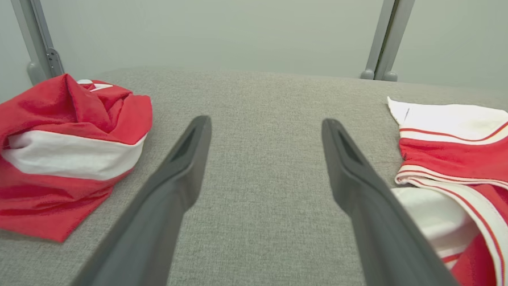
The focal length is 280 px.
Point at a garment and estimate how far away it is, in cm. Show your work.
Position in the image: (49, 148)
Edge pixels: (29, 234), (69, 76)
Size in the image = sqrt((69 - 29)^2 + (234 - 76)^2) = 163 px
Physical size ≈ 12.2 cm
Depth = focal length * physical size / size in the image = 280 * 12.2 / 163 = 21.0 cm
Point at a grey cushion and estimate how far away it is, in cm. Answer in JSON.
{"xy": [266, 268], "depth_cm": 19.2}
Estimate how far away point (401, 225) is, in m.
0.06
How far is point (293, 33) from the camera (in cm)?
79.8
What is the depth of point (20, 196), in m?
0.20
